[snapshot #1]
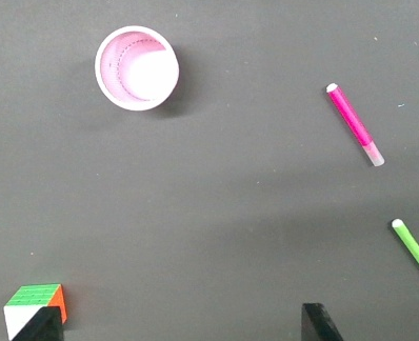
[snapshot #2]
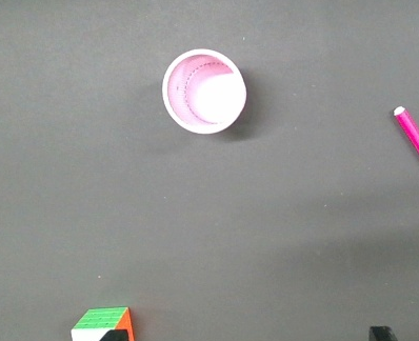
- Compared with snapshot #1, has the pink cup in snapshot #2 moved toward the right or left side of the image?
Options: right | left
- right
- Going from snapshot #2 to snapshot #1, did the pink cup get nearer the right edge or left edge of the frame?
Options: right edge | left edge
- left edge
